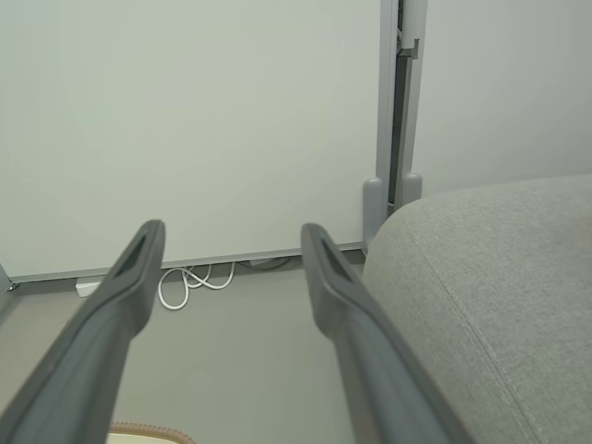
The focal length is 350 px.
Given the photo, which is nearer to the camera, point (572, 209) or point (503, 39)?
point (572, 209)

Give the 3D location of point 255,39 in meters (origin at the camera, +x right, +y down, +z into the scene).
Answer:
(-0.071, -0.324, 0.602)

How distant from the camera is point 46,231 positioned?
748 millimetres

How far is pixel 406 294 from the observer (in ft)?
1.240

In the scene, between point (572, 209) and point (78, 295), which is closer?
point (572, 209)

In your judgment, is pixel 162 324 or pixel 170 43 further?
pixel 162 324

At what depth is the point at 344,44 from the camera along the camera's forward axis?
0.628 metres

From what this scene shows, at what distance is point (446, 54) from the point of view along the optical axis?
0.658 meters

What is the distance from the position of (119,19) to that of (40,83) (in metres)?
0.205

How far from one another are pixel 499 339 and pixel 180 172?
61.7 cm

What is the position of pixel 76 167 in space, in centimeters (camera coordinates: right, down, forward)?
(-47.3, -11.7, 67.7)

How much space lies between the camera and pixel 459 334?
30.1cm

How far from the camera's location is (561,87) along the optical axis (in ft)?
2.335

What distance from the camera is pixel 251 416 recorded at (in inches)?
22.78

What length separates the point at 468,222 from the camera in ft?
1.310

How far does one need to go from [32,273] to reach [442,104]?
40.72 inches

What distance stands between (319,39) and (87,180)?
1.818 feet

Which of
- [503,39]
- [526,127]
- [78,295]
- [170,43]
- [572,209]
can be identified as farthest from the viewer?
[78,295]

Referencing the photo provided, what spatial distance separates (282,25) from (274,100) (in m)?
0.128

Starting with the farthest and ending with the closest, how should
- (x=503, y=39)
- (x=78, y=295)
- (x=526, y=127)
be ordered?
(x=78, y=295)
(x=526, y=127)
(x=503, y=39)

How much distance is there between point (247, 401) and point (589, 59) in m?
0.869

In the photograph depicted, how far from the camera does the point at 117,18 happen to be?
553 mm

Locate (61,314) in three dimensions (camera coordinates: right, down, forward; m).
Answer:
(-0.587, 0.237, 0.787)
